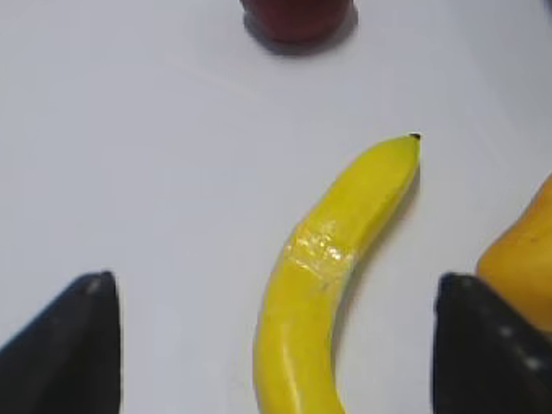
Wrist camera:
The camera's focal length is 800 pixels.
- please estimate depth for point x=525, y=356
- 96 millimeters
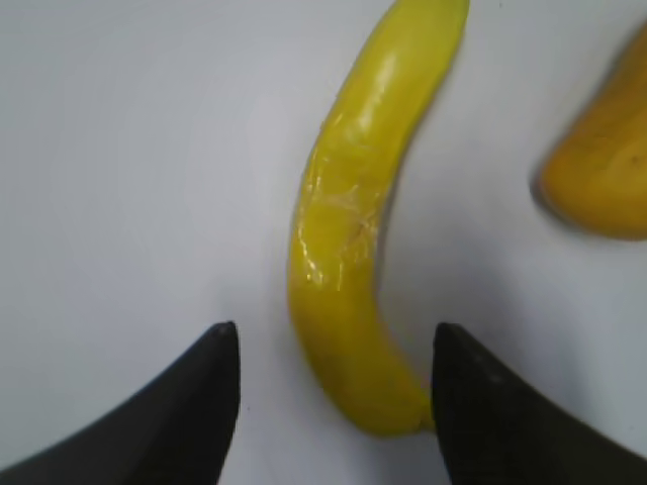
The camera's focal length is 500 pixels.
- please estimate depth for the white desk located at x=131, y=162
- 203 millimeters
